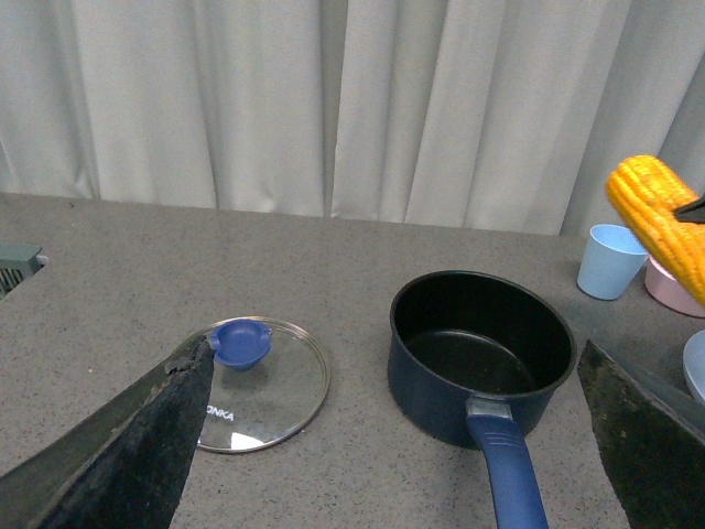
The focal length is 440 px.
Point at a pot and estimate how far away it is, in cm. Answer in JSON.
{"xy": [483, 352], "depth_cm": 47.8}
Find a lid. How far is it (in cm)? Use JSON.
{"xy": [270, 385], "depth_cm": 43.2}
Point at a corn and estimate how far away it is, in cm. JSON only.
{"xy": [644, 192], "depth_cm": 35.1}
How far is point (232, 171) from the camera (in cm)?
71.7
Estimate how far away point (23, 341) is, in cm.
46.6
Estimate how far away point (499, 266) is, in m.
0.651
